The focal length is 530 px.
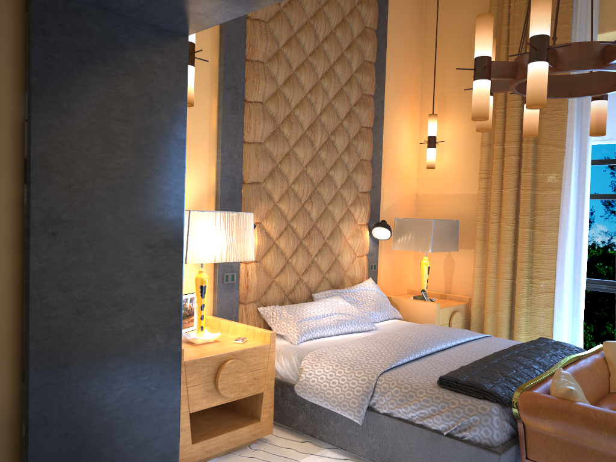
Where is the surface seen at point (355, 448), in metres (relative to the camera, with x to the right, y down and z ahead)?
(0.28, 1.19, 3.07)

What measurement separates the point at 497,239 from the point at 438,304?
32.0 inches

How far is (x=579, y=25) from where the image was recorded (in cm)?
439

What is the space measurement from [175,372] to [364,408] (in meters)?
1.25

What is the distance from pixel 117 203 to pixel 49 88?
1.43 feet

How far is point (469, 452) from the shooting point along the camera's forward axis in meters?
2.59

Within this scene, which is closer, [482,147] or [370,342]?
[370,342]

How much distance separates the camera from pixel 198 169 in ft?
11.9

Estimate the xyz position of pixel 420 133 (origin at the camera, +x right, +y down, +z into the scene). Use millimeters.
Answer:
(1180, -1134, 5581)

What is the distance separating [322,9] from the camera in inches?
170

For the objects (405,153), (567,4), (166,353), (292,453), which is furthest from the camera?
(405,153)

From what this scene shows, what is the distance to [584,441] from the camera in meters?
2.37

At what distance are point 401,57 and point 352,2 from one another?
94cm

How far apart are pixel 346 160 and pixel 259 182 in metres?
1.00

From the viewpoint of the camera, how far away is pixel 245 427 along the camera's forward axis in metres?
3.16

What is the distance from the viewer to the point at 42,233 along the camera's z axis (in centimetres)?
174

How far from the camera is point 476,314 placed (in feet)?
16.3

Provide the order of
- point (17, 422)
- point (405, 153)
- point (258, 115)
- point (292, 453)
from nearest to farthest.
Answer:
point (17, 422), point (292, 453), point (258, 115), point (405, 153)

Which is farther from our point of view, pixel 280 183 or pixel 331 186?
pixel 331 186

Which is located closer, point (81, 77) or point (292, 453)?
point (81, 77)

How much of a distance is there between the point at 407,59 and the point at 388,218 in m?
1.62

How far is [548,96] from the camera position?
3.07 metres

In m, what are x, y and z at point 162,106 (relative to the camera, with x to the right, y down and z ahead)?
(-0.55, -0.51, 2.03)
